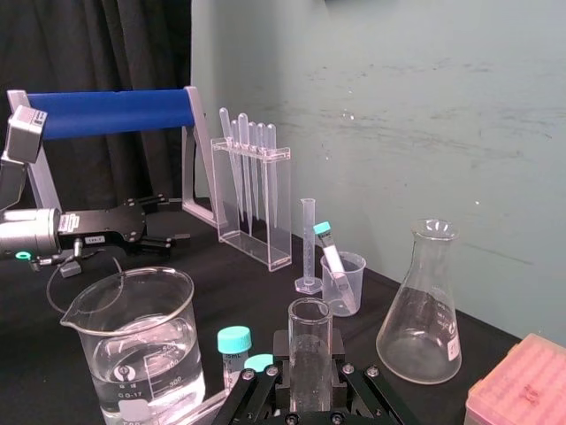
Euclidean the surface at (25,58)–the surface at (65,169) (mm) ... 322
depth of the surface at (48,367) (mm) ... 370
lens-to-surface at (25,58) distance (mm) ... 986
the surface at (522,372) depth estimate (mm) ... 283
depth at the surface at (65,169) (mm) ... 1079
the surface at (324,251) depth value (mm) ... 443
